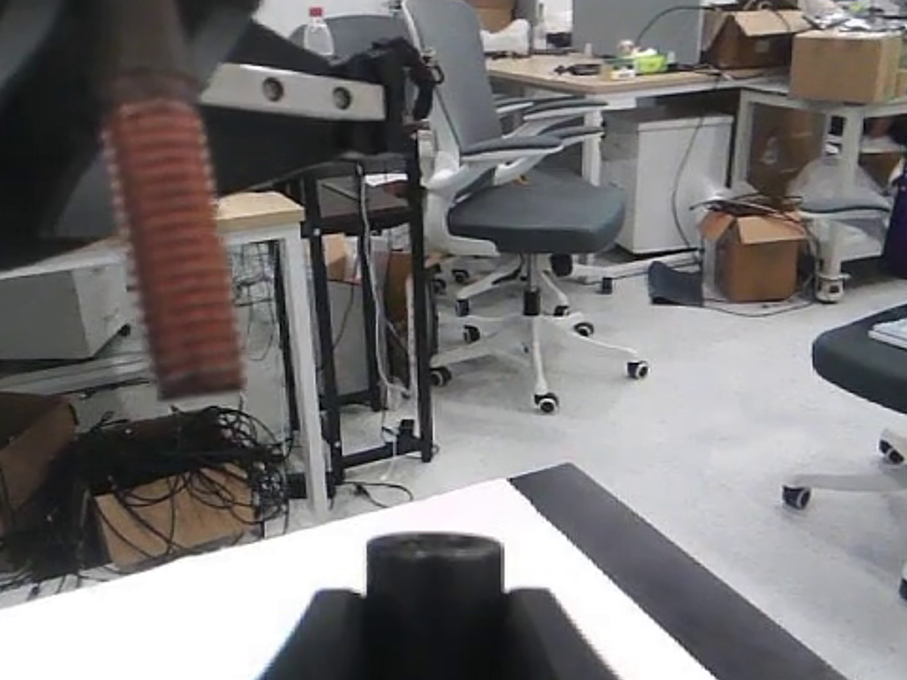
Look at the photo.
[request] I'm wondering whether the cardboard box at 758,248 is less wide than 2 ft.
[reply] Yes
[request] Could you estimate how far the cardboard box at 758,248 is from the camera? Answer in a sentence.
[reply] The camera's distance to the cardboard box at 758,248 comes out to 10.7 ft.
